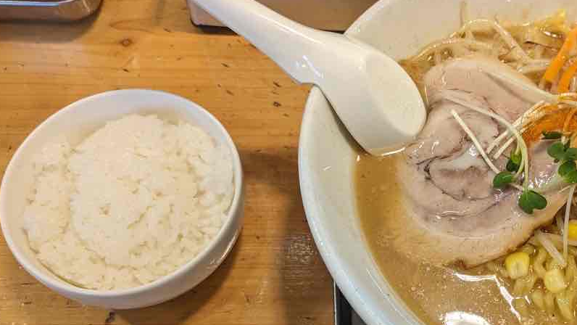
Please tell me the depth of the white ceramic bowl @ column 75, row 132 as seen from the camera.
Roughly 387 millimetres.
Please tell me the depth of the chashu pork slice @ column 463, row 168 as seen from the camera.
Roughly 374 millimetres.
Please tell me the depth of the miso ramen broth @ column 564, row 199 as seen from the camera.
Roughly 363 millimetres.
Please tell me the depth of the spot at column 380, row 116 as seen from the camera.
Roughly 355 millimetres.
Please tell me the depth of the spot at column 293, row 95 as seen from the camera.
Roughly 438 millimetres.
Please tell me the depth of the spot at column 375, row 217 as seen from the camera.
Roughly 366 millimetres.
